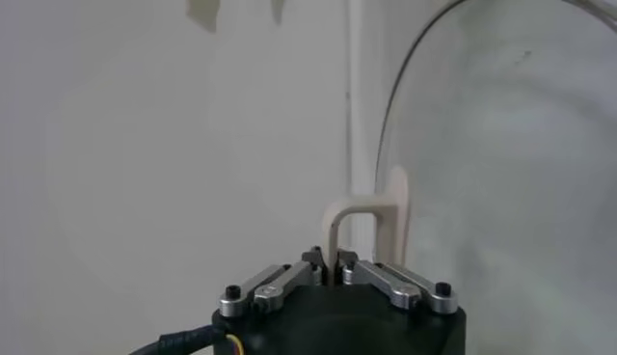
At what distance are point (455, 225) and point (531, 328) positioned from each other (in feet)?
0.275

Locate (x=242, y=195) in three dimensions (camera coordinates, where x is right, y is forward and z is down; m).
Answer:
(-0.127, 0.583, 0.027)

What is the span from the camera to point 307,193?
0.594m

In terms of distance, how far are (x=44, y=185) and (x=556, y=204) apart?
0.703 meters

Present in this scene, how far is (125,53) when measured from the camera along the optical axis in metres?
0.512

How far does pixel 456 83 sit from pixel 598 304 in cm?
15.3

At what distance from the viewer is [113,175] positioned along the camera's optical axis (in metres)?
0.552

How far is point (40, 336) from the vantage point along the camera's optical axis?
60.4 cm

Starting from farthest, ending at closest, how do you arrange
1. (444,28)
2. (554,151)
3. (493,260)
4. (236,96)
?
(236,96), (444,28), (493,260), (554,151)

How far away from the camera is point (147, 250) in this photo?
58.8 cm

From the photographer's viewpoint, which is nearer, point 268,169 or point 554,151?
point 554,151

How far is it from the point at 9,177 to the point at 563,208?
29.53 inches

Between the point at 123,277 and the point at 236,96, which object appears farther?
the point at 123,277

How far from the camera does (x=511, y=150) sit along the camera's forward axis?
0.177 metres

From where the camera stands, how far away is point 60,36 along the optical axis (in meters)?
0.500

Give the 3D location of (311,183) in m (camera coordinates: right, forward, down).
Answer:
(0.001, 0.591, 0.006)

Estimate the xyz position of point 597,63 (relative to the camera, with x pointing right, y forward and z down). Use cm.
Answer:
(11.6, 12.8, -4.8)

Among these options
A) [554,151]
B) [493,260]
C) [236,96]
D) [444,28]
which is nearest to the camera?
[554,151]

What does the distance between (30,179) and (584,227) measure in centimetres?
72.9

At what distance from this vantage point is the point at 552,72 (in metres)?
0.147

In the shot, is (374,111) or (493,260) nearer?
(493,260)

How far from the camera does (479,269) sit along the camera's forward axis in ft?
0.695

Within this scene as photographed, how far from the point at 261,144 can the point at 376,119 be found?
23.1 centimetres
